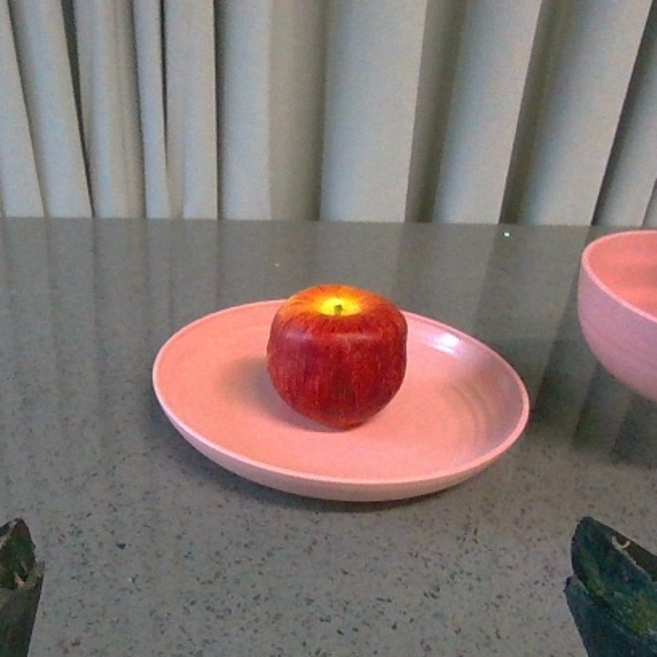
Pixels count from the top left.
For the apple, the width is 6.9 centimetres.
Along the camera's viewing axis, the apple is 30.3 centimetres out.
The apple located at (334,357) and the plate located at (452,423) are 8.4 centimetres apart.
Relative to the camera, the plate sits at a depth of 34.0 centimetres.
